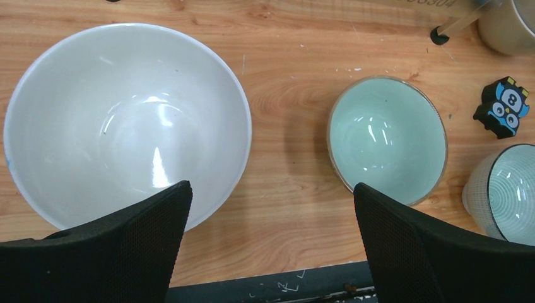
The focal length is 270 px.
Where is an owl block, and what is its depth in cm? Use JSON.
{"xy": [502, 108], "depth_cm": 32.9}
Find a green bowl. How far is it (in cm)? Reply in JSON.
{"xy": [387, 142], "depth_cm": 25.4}
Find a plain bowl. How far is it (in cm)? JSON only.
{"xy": [129, 113], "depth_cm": 24.1}
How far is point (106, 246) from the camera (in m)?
0.075
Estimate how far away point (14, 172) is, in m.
0.163
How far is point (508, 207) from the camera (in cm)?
30.4
